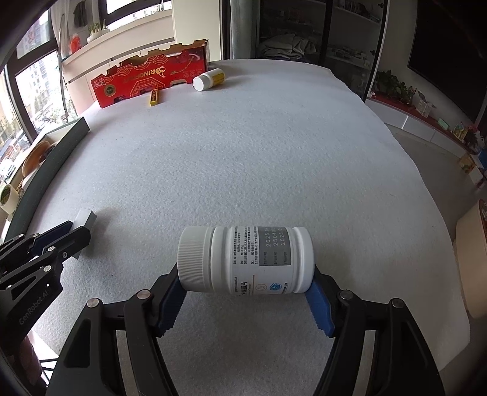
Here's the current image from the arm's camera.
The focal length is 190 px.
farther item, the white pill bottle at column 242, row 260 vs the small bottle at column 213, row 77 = The small bottle
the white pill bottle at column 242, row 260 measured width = 4 cm
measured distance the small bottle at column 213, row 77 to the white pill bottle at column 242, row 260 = 34 cm
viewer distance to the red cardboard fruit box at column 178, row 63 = 29 cm
